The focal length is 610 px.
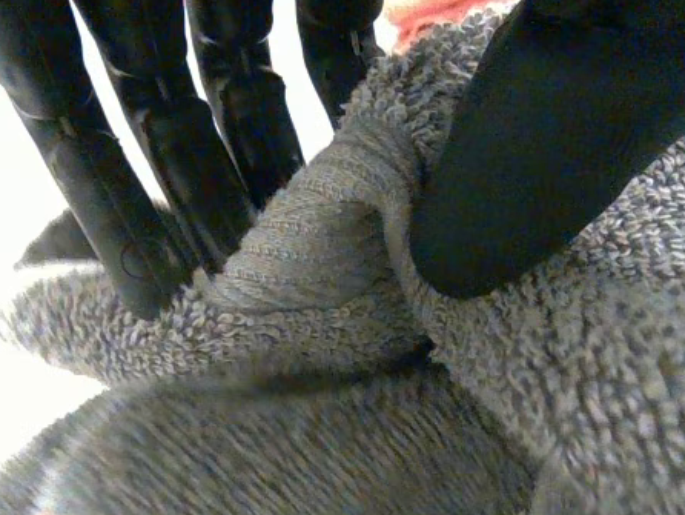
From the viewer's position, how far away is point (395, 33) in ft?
2.258

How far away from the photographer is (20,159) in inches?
25.25

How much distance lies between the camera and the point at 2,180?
629 millimetres

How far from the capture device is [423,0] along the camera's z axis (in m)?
0.619
